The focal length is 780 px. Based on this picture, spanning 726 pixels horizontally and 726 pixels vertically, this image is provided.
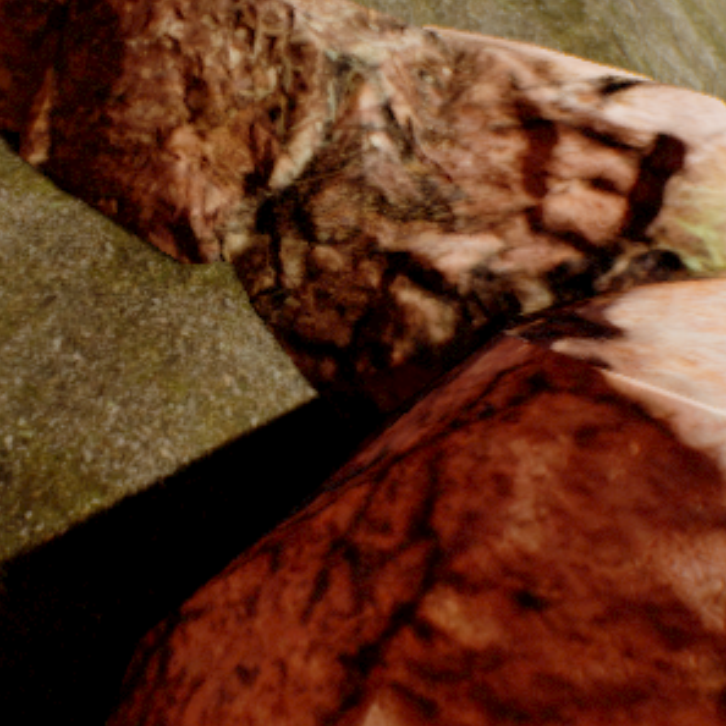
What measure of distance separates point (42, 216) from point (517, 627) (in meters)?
6.38

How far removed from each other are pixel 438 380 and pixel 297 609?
2418 millimetres

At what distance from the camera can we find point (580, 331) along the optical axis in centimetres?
635

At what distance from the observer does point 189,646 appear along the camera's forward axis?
531 cm

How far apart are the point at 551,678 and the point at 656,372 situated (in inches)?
88.9

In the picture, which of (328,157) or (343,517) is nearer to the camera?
(343,517)

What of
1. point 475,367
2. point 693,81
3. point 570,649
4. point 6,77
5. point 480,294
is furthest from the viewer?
point 693,81

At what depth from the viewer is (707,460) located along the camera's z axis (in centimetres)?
441

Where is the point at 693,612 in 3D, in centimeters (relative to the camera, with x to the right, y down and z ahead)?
(141, 107, 403)

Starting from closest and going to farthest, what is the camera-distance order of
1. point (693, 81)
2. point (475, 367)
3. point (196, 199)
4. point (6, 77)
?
point (475, 367) < point (196, 199) < point (6, 77) < point (693, 81)

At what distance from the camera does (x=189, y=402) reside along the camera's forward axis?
7095 millimetres

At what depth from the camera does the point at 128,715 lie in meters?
5.20

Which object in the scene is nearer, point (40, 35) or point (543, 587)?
point (543, 587)

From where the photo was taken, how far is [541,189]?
7.90 metres

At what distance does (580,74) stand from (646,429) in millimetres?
5626

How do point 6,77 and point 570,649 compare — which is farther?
point 6,77

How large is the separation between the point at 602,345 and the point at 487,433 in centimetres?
155

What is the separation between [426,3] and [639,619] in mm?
9330

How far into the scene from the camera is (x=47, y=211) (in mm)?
8075

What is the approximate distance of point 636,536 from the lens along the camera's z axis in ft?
14.1

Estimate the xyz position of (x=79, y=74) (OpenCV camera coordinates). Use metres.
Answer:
(-3.25, -3.32, 8.24)

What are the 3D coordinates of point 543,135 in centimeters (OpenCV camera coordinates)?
(177, -236, 825)

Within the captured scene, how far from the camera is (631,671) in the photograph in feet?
13.1
